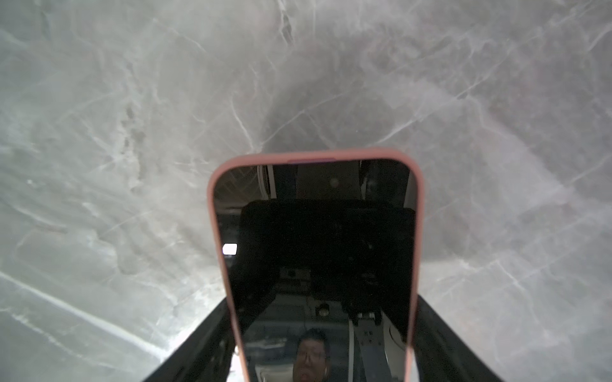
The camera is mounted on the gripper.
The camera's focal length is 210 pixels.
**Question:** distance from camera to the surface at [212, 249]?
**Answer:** 10.9 cm.

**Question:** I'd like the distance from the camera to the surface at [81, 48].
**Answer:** 9.7 cm.

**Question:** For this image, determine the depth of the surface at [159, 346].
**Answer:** 11.2 cm.

